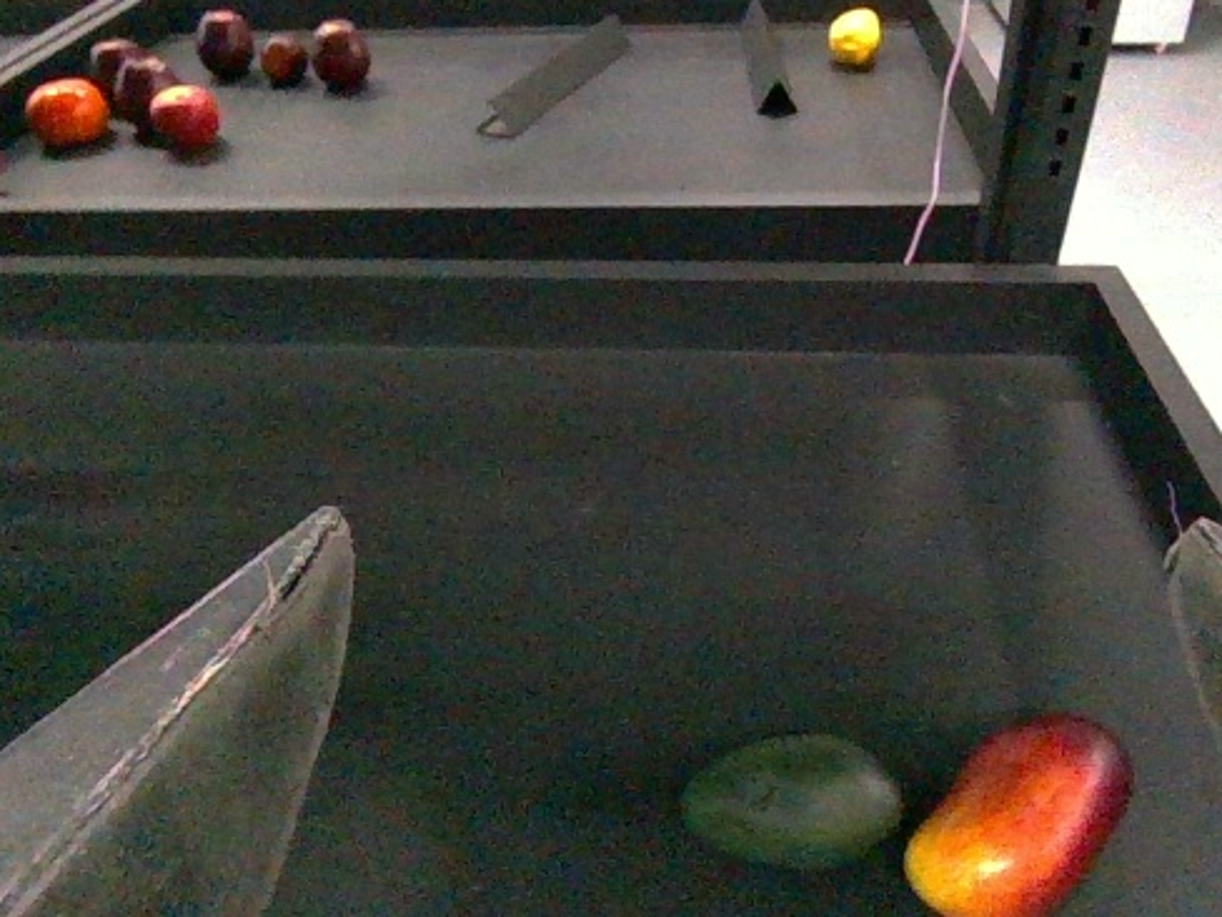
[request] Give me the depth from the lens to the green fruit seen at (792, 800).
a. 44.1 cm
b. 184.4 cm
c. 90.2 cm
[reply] a. 44.1 cm
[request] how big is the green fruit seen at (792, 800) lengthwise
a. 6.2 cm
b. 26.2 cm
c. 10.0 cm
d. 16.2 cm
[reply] c. 10.0 cm
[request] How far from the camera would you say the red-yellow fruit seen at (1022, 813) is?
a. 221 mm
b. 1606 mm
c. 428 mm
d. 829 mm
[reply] c. 428 mm
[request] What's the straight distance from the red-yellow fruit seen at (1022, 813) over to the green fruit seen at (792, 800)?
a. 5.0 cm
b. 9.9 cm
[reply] b. 9.9 cm
